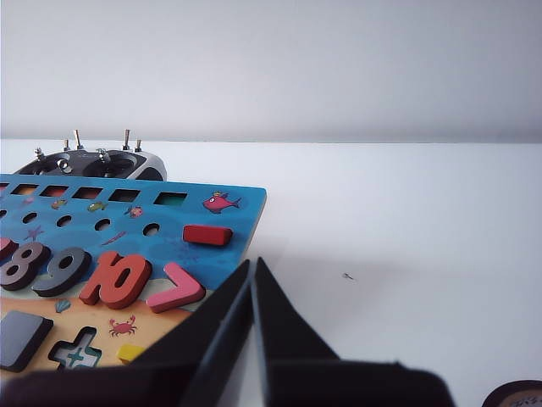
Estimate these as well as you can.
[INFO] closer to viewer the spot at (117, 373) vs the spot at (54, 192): the spot at (117, 373)
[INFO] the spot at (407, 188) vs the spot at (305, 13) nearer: the spot at (407, 188)
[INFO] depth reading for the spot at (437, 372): 21 cm
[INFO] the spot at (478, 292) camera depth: 26 cm
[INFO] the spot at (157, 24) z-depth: 55 cm
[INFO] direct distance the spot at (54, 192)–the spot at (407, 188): 34 cm
